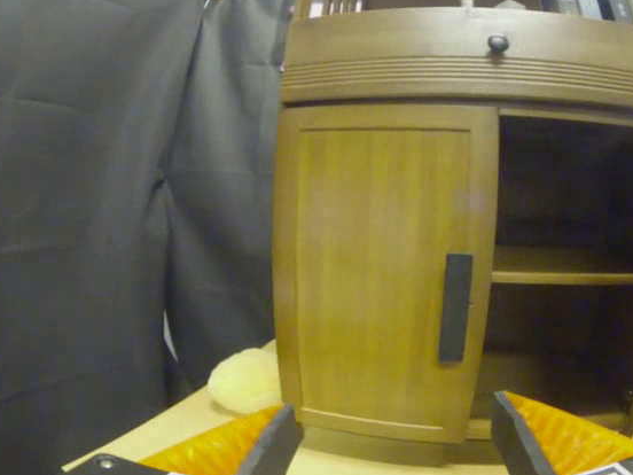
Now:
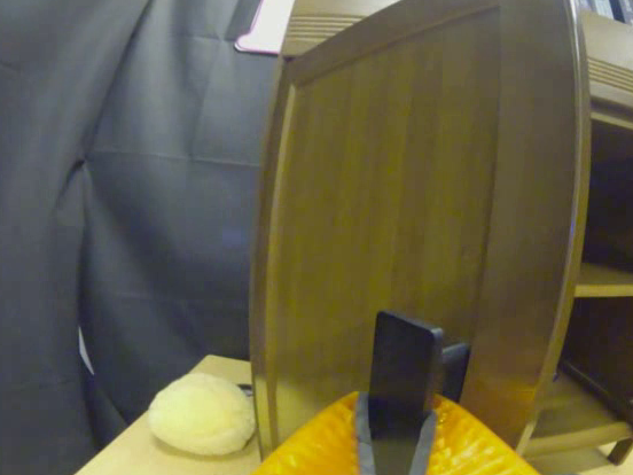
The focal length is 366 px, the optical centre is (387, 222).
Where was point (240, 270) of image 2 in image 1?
hidden
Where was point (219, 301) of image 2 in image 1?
hidden
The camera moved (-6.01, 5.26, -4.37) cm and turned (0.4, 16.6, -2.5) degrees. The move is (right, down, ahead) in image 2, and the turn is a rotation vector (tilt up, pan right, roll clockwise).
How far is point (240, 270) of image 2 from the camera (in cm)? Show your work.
Match in image 1: hidden, so can't triangulate
Depth by eye ~ 99.5 cm
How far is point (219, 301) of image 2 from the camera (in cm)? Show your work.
Match in image 1: hidden, so can't triangulate
Depth by eye ~ 97.7 cm
